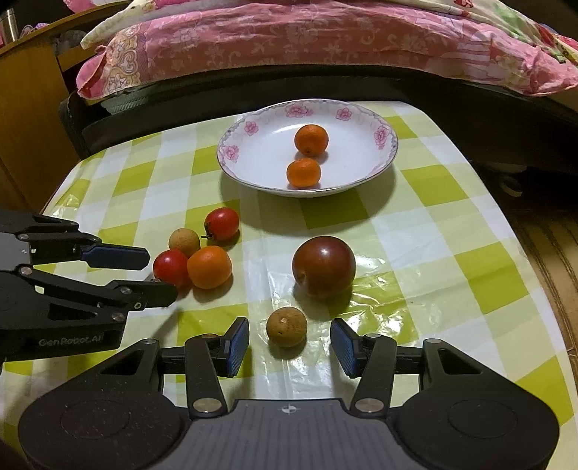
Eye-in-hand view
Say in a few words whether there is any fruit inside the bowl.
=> Yes, there is.
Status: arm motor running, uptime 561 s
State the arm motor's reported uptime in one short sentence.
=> The arm motor's uptime is 561 s.
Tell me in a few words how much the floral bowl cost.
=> Can't tell from the photo.
Can you tell how far the dark plum at (324, 270) is from the camera? Reply in plain English.
=> Close to 0.166 m.
Work out how far the orange fruit at (209, 266) is from the camera's viewpoint. Reply in plain English.
=> Depth: 0.191 m.
How far is the white floral plate at (251, 158) from where the picture was taken? Reply in plain English.
=> About 0.290 m.
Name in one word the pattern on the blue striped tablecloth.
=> Checkered
What distance is the pink floral quilt at (307, 35) from the camera at? Reply in plain English.
=> It's roughly 0.305 m from the lens.
